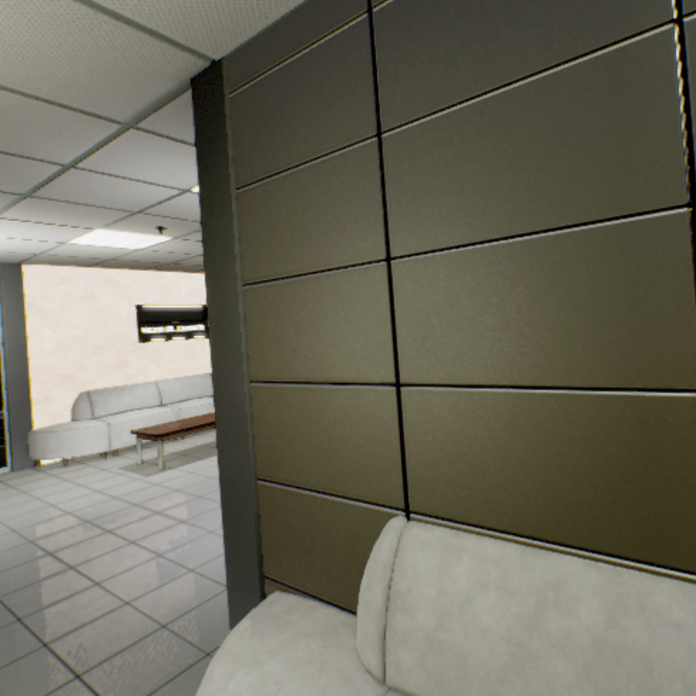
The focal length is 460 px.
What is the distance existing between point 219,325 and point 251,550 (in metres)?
1.18

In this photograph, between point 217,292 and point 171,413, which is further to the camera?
point 171,413

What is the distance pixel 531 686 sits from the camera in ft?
4.26

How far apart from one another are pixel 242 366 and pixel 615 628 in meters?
1.84

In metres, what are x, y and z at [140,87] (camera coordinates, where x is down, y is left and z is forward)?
(-1.48, 1.16, 2.58)

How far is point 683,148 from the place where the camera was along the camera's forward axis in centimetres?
113

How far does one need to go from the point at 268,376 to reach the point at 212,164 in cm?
117

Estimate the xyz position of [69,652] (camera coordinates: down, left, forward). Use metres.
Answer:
(1.85, 1.69, 3.03)

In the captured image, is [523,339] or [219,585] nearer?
[523,339]

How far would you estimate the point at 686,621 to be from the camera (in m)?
1.13

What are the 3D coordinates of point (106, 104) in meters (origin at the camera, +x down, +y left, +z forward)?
(-1.46, 1.44, 2.75)

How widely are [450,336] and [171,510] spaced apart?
15.3ft

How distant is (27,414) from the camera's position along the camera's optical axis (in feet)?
25.6

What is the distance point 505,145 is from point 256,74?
4.61 feet

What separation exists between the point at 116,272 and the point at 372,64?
8.38m

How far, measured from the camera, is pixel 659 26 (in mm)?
1139

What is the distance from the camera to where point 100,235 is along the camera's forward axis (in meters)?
6.08

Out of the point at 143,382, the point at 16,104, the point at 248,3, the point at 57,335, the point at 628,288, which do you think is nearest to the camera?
the point at 628,288

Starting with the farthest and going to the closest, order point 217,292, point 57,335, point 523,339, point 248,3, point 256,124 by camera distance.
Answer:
point 57,335, point 217,292, point 256,124, point 248,3, point 523,339

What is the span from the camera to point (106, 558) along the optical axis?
168 inches

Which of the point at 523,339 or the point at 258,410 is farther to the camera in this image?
the point at 258,410

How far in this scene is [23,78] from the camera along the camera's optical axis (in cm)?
246

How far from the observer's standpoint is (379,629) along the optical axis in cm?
166
